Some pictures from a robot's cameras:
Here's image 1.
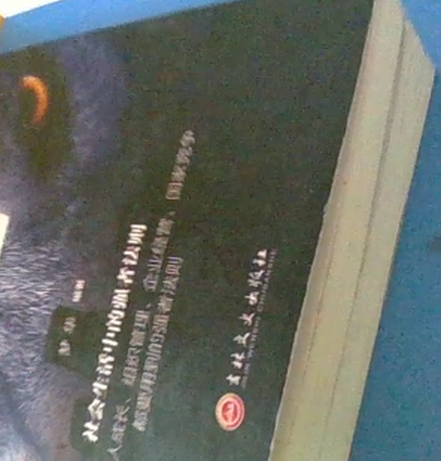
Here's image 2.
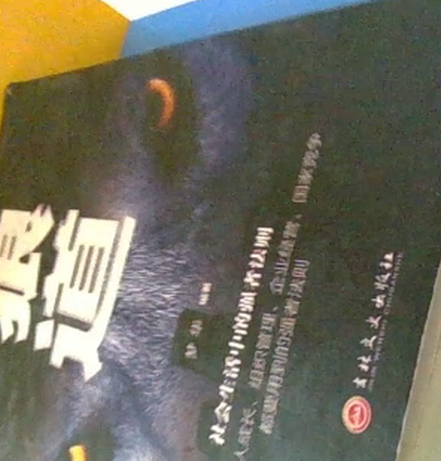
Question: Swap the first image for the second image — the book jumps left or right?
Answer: Right

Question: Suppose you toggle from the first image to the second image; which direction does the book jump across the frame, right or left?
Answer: Right

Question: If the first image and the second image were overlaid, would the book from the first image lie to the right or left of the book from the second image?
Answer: Left

